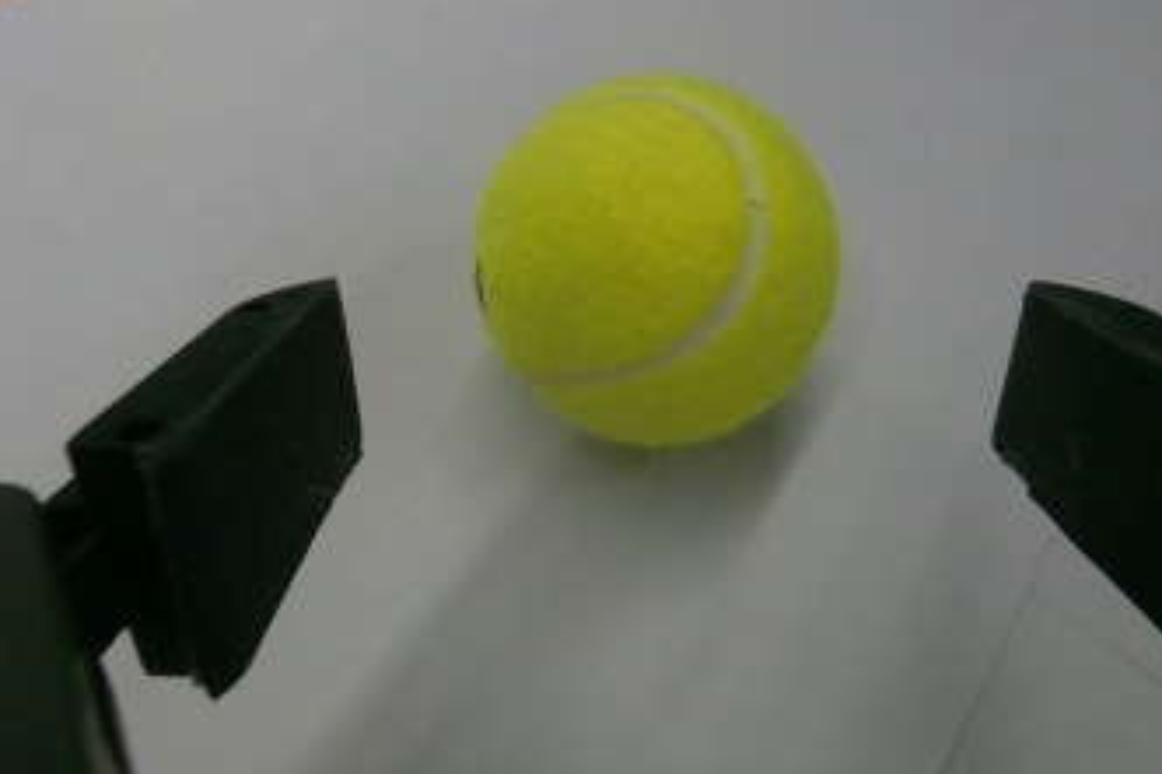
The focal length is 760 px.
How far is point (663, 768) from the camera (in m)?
0.130
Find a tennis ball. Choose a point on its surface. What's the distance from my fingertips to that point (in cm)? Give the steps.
Where the fingertips would meet: pixel (663, 352), depth ≈ 10.8 cm
Tennis ball: pixel (659, 257), depth ≈ 11.1 cm
Forward = object depth - fingertip depth = 11.1 - 10.8 = 0.3 cm
Right of the fingertips ≈ 0.0 cm
Down from the fingertips ≈ -1.4 cm
Distance = sqrt(forward^2 + right^2 + down^2) = sqrt(0.3^2 + 0.0^2 + (-1.4)^2) = 1.4 cm
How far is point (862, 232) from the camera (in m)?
0.198
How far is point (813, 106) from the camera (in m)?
0.221
